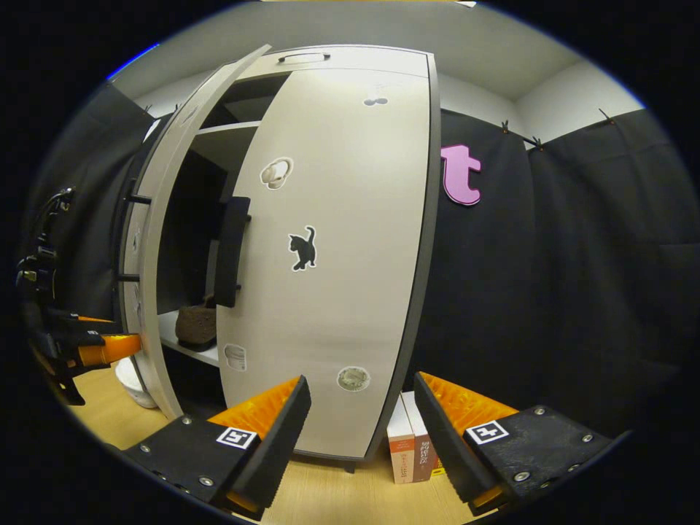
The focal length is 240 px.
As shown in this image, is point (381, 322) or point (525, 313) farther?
point (525, 313)

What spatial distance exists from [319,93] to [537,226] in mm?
885

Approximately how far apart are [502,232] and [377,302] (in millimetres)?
690

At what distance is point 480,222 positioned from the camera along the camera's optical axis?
70.7cm

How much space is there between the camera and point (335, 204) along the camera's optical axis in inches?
10.38

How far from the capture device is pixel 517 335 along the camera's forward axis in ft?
2.16

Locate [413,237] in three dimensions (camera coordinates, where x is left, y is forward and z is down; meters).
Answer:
(-0.075, 0.264, -0.034)

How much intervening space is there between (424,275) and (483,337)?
0.63 m

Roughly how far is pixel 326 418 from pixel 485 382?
72.3cm

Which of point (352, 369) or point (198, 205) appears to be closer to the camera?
point (352, 369)

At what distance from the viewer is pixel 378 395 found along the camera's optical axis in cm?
26.5

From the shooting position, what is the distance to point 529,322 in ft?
2.14

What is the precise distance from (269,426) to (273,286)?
0.20 m

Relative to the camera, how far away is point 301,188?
26.4 cm

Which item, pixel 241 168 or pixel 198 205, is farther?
pixel 198 205

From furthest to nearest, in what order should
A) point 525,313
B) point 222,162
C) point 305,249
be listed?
point 525,313, point 222,162, point 305,249

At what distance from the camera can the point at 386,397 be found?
0.876 ft

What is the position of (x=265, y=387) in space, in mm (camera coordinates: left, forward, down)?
(122, 269, 199)

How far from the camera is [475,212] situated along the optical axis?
28.00 inches

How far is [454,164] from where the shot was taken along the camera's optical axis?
72.3 cm

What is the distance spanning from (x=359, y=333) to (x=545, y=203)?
93.4 cm

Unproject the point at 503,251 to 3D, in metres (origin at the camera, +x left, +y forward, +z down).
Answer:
(-0.539, 0.691, -0.049)

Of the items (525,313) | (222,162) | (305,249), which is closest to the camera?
(305,249)
